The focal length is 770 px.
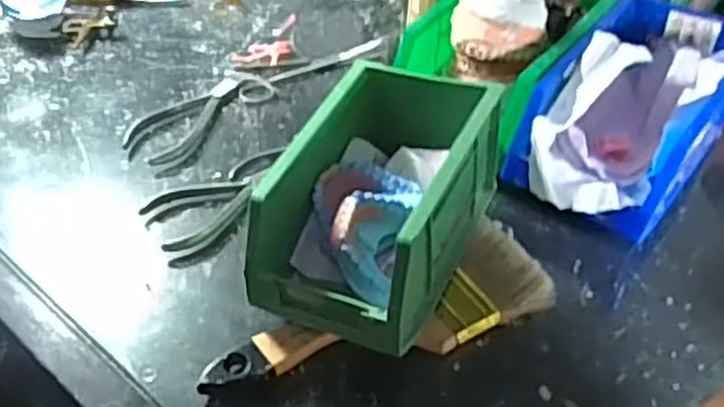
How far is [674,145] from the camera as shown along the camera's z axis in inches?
20.08

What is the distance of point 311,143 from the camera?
465mm

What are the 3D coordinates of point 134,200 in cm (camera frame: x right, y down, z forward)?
(-16.8, -0.2, 55.2)

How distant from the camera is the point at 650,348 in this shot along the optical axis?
1.617ft

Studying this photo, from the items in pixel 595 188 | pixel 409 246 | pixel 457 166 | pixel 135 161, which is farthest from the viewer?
pixel 135 161

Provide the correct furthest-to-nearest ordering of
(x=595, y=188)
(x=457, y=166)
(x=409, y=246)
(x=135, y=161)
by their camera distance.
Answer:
(x=135, y=161)
(x=595, y=188)
(x=457, y=166)
(x=409, y=246)

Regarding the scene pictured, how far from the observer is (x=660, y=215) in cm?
55.9

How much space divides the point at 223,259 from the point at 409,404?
0.160m

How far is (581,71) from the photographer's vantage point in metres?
0.546

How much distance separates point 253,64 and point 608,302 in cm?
34.5

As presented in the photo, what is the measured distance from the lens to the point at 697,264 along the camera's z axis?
54.2cm

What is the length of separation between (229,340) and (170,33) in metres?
0.341

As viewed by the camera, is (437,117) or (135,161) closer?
(437,117)

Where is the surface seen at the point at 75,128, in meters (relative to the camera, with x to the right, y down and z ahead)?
(-0.232, -0.062, 0.601)

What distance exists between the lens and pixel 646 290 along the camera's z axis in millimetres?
525

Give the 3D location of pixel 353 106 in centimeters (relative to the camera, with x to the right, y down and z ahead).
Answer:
(-0.6, -6.5, 52.4)

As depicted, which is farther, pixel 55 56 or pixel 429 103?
pixel 55 56

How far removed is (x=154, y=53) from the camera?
67.4cm

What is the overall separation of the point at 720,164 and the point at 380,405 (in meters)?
0.326

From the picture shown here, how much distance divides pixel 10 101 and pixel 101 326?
253 millimetres

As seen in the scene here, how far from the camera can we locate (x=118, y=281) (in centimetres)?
50.7

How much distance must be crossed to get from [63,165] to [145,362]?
0.196 m

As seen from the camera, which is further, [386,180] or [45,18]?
[45,18]
